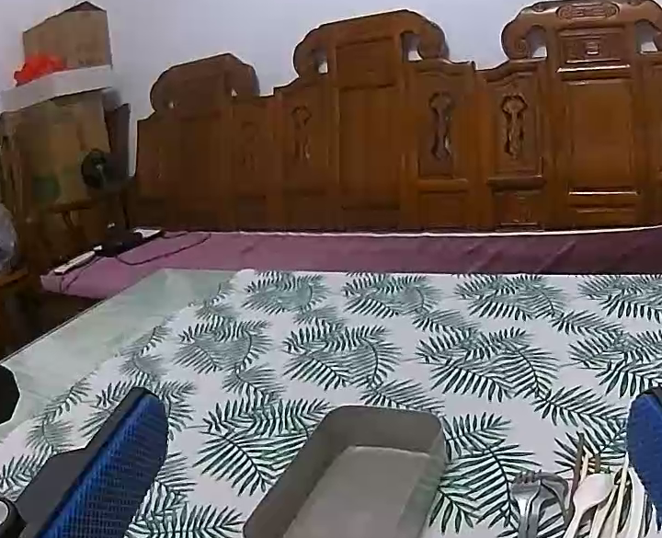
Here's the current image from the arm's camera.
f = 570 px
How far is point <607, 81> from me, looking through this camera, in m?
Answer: The depth is 1.371 m.
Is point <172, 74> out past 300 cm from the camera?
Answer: nope
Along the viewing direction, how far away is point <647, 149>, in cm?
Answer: Close to 133.8 cm.
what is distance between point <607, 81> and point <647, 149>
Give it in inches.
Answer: approx 8.8 in
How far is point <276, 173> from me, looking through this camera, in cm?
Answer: It's 192.1 cm away.
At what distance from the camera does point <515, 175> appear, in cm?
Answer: It's about 153.0 cm away.
